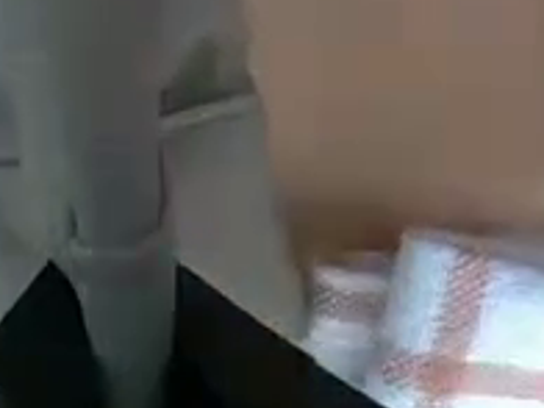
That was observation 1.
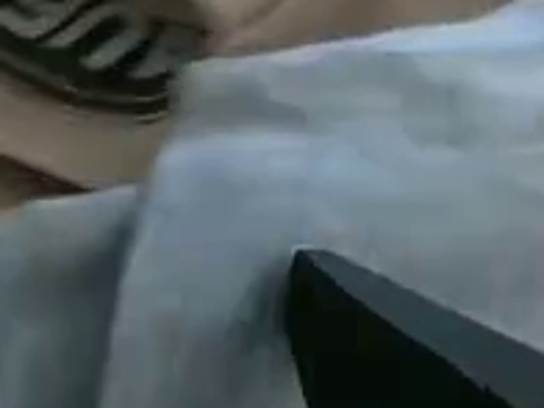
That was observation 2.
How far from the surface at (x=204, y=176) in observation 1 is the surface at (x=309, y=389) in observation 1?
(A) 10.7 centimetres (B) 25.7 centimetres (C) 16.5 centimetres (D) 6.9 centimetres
A

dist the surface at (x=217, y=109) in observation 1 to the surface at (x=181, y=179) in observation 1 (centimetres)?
1.5 centimetres.

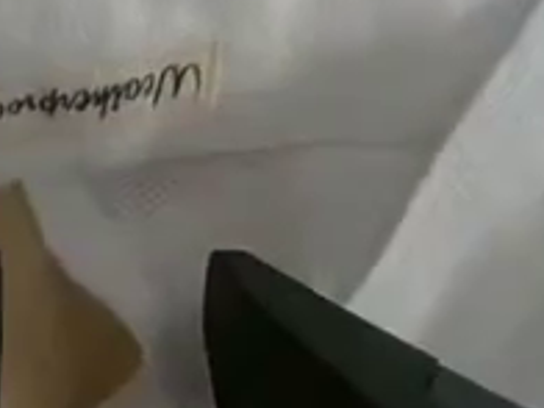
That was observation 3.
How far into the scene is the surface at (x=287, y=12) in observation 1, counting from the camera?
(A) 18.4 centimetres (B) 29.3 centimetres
A

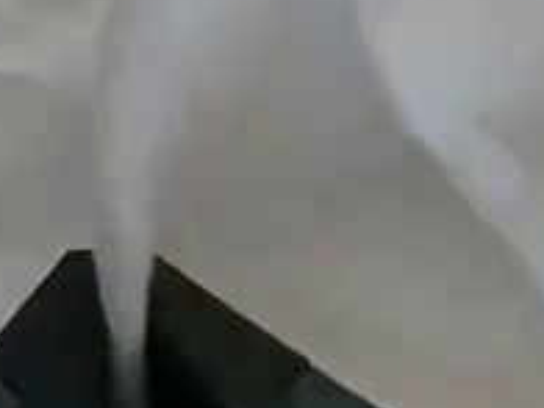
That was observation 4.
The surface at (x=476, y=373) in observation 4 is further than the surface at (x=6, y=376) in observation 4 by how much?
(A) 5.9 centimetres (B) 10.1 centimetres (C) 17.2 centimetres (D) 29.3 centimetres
C

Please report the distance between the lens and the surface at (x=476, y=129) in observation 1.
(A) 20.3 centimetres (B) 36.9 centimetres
A

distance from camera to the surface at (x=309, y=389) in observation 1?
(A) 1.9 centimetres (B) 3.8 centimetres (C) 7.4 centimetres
C

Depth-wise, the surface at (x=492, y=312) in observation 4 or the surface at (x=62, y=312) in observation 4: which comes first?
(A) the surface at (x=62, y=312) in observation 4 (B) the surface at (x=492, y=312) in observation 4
A

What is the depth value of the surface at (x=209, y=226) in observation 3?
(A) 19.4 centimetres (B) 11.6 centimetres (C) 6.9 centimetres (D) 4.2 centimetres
B

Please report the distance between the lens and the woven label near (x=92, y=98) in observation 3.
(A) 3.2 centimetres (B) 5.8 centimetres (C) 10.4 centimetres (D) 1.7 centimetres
C

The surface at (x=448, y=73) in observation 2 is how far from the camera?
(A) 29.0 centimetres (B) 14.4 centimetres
B

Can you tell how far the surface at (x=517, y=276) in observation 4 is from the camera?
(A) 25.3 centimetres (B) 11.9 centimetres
A

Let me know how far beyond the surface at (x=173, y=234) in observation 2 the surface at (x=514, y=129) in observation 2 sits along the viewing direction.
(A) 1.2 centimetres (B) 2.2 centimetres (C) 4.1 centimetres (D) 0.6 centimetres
B

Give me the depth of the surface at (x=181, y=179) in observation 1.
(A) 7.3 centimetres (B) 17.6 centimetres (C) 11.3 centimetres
B

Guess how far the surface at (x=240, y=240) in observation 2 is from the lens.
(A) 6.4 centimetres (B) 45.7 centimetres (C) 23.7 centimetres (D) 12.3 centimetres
D

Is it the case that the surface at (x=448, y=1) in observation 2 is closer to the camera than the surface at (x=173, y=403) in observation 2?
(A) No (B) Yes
A

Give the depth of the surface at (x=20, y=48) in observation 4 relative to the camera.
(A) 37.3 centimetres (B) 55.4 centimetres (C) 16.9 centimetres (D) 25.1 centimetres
D

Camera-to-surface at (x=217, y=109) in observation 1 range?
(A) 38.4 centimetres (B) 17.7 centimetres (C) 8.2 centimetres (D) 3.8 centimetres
B

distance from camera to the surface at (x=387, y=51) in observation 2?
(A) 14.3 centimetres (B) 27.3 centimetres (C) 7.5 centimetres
A

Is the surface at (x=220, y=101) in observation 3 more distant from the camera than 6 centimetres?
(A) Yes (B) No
A

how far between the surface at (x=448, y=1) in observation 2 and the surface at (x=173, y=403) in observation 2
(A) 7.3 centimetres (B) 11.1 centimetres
B

